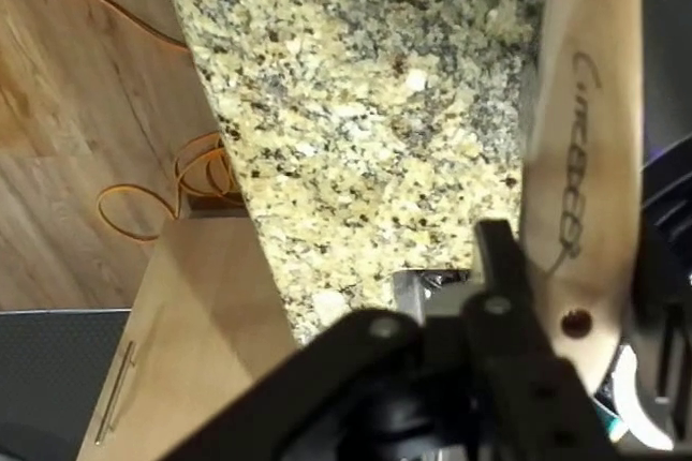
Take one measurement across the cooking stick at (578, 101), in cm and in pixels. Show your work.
Real size: about 1.9 cm
Edge pixels: (538, 99), (640, 104)
Size in pixels = sqrt((640 - 538)^2 + (104 - 99)^2) = 102 px
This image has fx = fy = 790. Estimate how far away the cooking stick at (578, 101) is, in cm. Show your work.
Depth = focal length * real size / size in pixels = 790 * 1.9 / 102 = 14.7 cm
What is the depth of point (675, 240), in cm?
26.7
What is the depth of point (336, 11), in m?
0.443
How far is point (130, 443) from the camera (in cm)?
137.6
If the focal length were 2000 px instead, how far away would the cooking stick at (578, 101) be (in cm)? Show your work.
Depth = focal length * real size / size in pixels = 2000 * 1.9 / 102 = 37.3 cm
